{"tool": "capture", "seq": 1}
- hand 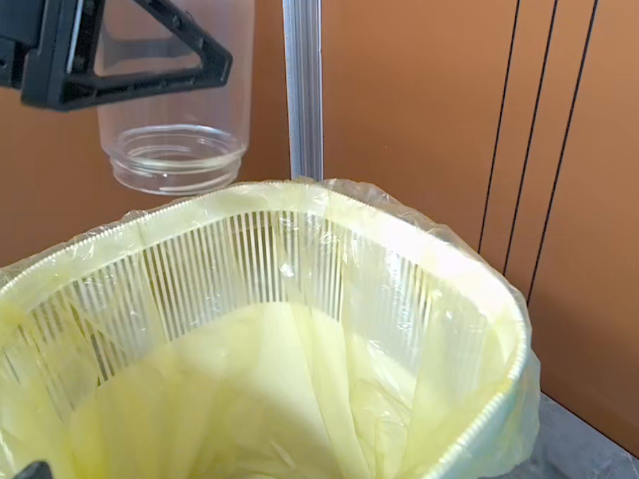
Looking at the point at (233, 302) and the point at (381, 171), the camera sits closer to the point at (233, 302).
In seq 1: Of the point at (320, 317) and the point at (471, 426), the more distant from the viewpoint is the point at (320, 317).
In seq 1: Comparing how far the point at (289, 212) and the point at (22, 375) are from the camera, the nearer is the point at (22, 375).
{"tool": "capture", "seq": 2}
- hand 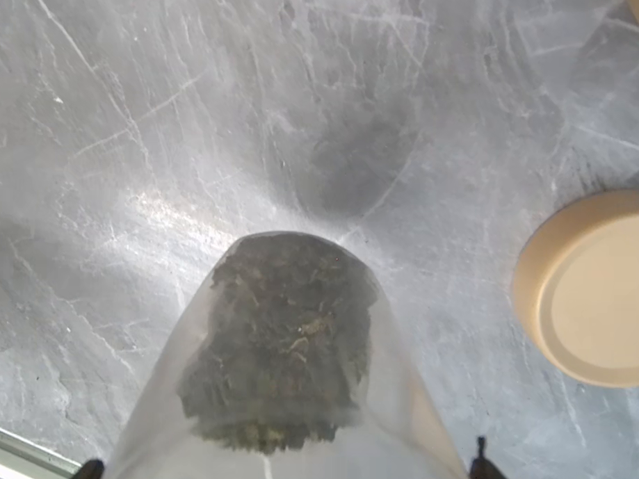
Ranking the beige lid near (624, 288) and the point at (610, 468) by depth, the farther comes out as the point at (610, 468).
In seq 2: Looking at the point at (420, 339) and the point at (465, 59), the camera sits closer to the point at (465, 59).
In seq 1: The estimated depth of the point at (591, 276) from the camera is 52.2 centimetres.
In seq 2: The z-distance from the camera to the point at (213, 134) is 21.0 centimetres.
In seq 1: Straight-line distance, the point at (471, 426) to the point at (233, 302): 23.3 centimetres.
